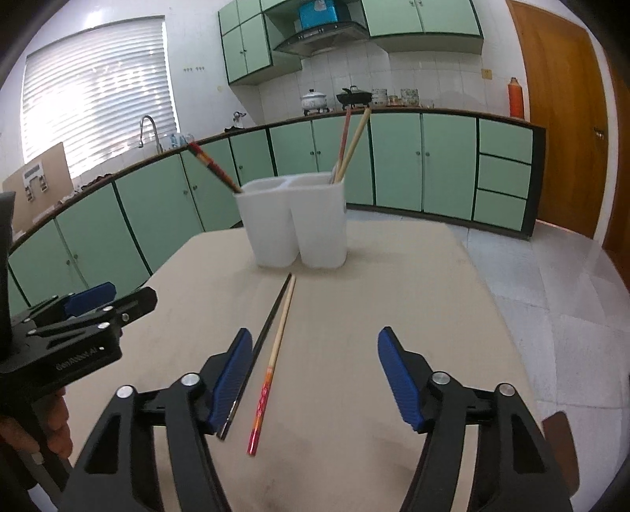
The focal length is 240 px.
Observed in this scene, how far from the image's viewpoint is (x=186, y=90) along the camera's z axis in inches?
60.27

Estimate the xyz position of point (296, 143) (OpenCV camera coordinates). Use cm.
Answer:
(-15.6, -102.1, 179.1)

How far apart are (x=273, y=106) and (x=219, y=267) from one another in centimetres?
260.6

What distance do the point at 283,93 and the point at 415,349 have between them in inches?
108.16

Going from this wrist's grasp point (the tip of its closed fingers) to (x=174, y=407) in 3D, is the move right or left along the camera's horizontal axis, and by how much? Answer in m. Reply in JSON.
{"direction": "left", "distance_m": 0.044}

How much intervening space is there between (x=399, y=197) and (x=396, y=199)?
0.093ft

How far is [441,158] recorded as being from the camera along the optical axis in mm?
1258

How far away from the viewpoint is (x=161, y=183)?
122.2 cm

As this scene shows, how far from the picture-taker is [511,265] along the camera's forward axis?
1006 mm

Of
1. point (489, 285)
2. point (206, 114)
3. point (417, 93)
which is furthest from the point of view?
point (206, 114)

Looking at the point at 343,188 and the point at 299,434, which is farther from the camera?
the point at 343,188

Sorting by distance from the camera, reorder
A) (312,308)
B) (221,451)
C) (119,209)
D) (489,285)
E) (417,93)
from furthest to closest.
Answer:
1. (417,93)
2. (119,209)
3. (489,285)
4. (312,308)
5. (221,451)

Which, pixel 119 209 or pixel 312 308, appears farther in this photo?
pixel 119 209

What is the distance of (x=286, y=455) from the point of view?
0.463 feet

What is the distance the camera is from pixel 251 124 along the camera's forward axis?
226.1cm

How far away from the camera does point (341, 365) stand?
0.686 ft

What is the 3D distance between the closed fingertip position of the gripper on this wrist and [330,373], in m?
0.094

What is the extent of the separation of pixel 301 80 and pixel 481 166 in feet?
6.223

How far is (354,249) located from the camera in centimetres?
37.6

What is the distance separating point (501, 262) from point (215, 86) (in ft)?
9.126

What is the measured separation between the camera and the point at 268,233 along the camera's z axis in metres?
0.329

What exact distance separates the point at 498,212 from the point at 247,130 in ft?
6.412

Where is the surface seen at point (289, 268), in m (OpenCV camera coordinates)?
(-0.038, 0.001, 0.356)

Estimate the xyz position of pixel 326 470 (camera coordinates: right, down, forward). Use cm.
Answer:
(0.8, 14.5, 12.9)

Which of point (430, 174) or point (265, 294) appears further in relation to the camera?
point (430, 174)

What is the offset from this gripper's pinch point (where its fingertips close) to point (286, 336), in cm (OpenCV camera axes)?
(-3.1, 3.6, 11.8)

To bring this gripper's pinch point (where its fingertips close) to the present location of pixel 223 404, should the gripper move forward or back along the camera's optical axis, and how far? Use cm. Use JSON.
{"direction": "back", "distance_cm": 5.9}
